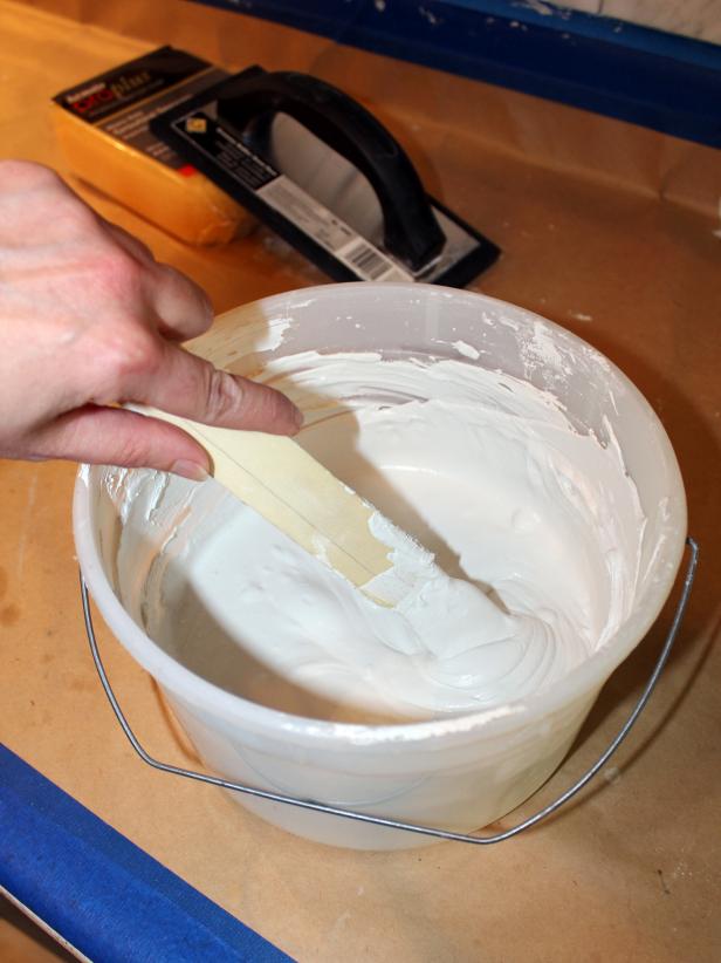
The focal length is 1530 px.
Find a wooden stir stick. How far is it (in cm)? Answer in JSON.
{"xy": [294, 496], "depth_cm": 59.0}
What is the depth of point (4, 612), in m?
0.71
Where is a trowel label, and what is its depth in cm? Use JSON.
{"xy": [283, 197], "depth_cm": 82.3}
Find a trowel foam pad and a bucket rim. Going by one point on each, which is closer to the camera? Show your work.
Trowel foam pad: pixel (320, 184), depth: about 83.5 cm
Bucket rim: pixel (428, 728), depth: about 50.7 cm
Comparison: 50.7 < 83.5
Closer: bucket rim
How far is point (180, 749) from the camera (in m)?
0.66
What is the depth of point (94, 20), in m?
1.03
